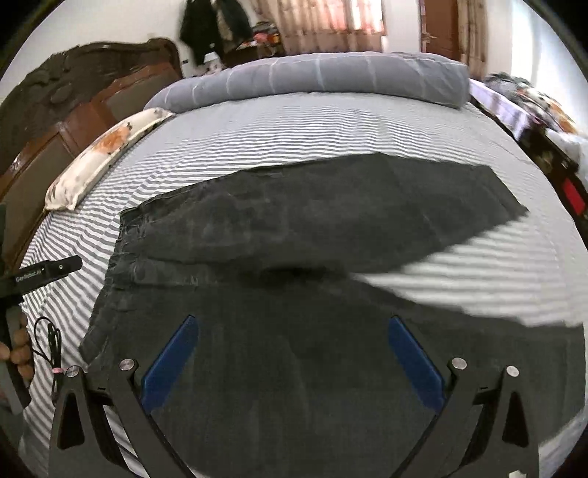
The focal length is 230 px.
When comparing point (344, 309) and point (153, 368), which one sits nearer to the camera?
point (153, 368)

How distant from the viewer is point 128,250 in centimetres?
29.6

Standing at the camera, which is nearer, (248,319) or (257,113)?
(248,319)

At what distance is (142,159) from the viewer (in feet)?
1.85

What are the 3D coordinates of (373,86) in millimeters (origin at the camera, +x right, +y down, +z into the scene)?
(309, -620, 652)

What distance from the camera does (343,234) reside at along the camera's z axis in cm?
27.7

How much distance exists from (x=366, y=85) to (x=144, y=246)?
878 millimetres

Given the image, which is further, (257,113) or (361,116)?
(257,113)

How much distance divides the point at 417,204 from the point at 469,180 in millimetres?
171

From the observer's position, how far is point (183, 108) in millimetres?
852

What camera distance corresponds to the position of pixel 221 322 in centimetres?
22.6

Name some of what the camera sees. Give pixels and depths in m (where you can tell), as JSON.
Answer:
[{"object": "black cable", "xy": [51, 342]}, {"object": "wooden headboard", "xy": [76, 112]}, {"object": "pants", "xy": [312, 220], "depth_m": 0.298}]

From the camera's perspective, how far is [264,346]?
205mm

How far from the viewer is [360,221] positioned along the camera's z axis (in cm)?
28.8

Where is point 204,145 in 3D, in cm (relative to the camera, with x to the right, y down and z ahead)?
(-22.9, -27.7, 51.6)

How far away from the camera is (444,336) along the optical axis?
0.595ft

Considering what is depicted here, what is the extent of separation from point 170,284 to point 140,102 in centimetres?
149.1

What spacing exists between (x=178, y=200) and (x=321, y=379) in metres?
0.36
